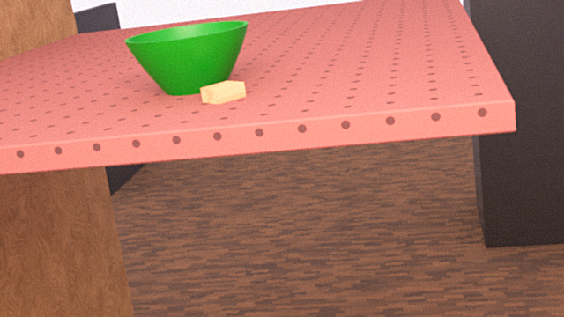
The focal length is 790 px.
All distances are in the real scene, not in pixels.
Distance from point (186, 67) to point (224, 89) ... 6.8 centimeters
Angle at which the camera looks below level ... 16°
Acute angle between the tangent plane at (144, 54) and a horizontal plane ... 66°
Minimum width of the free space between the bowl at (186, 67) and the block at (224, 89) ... 2.8 centimeters
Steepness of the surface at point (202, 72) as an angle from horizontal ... 59°
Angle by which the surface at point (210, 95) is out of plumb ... 0°
